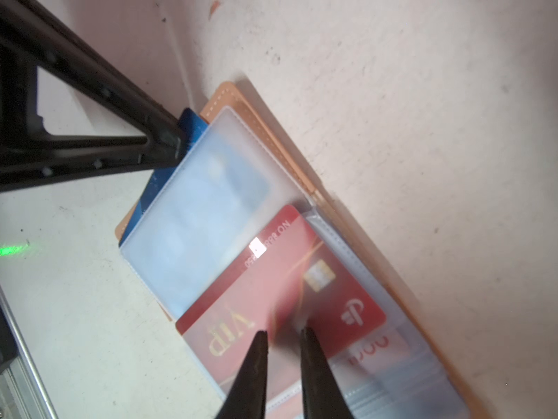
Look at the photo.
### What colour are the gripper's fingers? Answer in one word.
Black

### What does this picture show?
A robot gripper is close to a stack of flat, card-like items on a pale surface, including a red card marked VIP in a clear sleeve, while another dark gripper-like part touches the far end of the stack.

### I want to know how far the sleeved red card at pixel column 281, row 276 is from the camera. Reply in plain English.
Around 3.7 in.

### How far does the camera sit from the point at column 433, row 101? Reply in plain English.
The point at column 433, row 101 sits about 2.9 in away.

